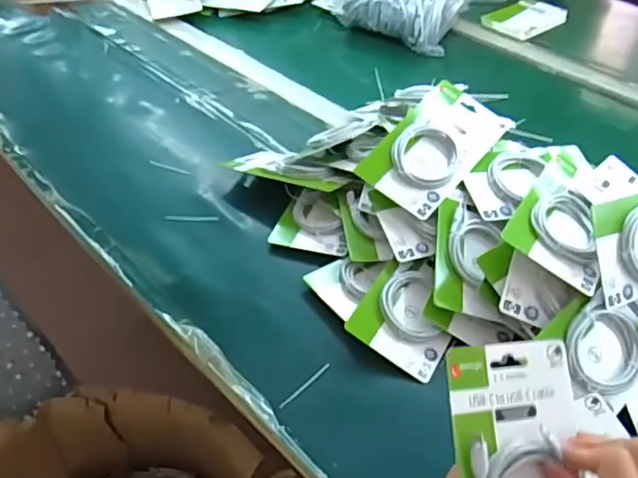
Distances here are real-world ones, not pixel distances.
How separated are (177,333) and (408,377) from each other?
243 mm

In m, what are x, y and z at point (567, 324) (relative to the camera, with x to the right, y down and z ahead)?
(0.236, 0.081, 0.526)

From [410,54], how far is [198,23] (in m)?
0.46

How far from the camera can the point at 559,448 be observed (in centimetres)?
38.0

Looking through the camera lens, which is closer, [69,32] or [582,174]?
[582,174]

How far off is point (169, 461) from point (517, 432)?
2.698ft

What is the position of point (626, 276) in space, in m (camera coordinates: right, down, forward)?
(0.294, 0.036, 0.528)

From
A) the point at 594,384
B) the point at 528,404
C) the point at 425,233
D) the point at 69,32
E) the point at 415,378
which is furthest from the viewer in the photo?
the point at 69,32

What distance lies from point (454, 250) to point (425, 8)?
0.68m

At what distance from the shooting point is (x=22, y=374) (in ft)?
3.03

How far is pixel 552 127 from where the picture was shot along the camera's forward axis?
1.15 m

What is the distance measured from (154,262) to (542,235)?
1.441 ft

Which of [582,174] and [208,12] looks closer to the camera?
[582,174]

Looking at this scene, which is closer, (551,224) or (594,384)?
(594,384)

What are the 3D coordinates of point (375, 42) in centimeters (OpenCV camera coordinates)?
(12.5, -42.6, 124.9)

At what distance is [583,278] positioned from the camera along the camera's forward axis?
1.736ft

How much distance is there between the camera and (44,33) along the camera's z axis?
1.25 metres

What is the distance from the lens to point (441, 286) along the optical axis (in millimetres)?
593

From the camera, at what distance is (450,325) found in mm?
592

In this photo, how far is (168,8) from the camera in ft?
4.02

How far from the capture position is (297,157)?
2.556 feet

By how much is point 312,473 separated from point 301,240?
11.58 inches

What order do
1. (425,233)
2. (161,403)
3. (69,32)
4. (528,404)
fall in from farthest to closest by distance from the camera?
(69,32), (161,403), (425,233), (528,404)
